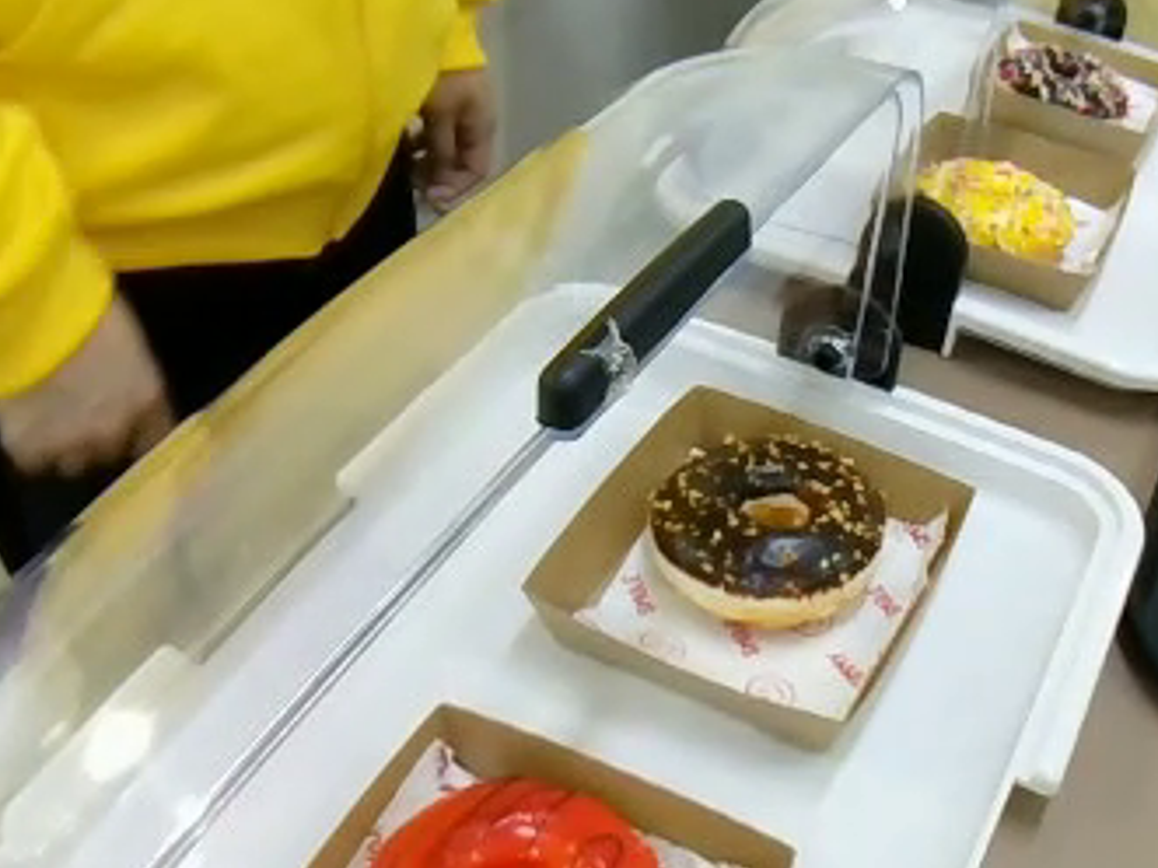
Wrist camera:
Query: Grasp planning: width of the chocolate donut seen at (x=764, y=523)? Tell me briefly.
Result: 0.089 m or so.
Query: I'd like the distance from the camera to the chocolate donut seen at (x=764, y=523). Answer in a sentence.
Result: It's roughly 0.497 m from the lens.
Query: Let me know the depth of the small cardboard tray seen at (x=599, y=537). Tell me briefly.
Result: About 0.487 m.
